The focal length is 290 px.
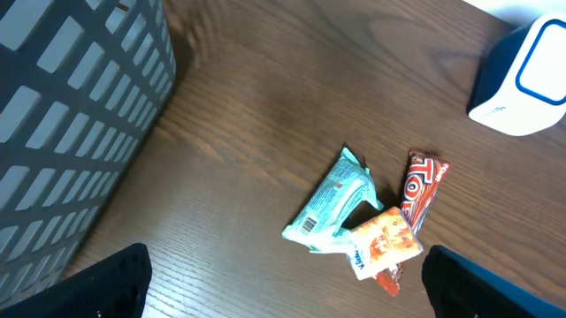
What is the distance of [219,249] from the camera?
32.8cm

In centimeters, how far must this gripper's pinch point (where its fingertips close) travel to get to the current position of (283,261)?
25.7

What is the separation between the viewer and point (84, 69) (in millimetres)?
147

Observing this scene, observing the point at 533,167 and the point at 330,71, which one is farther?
the point at 533,167

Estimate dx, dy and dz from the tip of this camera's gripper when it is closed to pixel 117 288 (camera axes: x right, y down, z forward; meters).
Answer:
(-0.046, 0.003, -0.015)

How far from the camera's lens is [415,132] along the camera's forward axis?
380mm

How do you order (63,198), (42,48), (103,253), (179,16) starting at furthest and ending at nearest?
(179,16)
(103,253)
(63,198)
(42,48)

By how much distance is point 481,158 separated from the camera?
39.1 cm

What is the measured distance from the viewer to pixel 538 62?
1.059ft

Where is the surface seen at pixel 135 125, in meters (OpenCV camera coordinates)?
(-0.132, -0.030, 0.254)

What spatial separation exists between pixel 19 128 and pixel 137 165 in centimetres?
20.7

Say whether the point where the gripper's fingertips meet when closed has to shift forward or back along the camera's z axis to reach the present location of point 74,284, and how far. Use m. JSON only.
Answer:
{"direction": "back", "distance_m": 0.029}

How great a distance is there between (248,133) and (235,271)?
16.1 centimetres

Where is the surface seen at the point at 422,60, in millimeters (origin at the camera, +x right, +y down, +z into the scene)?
(190, -137, 394)

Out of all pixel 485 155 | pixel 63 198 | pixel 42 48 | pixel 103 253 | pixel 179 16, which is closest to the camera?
pixel 42 48

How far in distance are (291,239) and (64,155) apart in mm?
242

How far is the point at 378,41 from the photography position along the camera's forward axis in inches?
15.24

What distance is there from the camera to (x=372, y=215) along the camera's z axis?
35.7 centimetres

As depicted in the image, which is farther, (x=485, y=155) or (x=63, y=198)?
(x=485, y=155)

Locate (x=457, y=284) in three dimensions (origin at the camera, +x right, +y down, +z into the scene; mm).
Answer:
(48, 35, 78)

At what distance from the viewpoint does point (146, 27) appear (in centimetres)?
18.8

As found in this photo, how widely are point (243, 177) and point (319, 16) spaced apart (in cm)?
23.5

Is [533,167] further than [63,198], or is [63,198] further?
[533,167]

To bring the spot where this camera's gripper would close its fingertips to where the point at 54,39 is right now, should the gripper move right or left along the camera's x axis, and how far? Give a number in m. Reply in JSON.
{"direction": "left", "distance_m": 0.096}

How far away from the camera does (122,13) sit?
0.15 m

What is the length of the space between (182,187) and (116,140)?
112mm

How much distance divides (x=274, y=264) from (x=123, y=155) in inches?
7.89
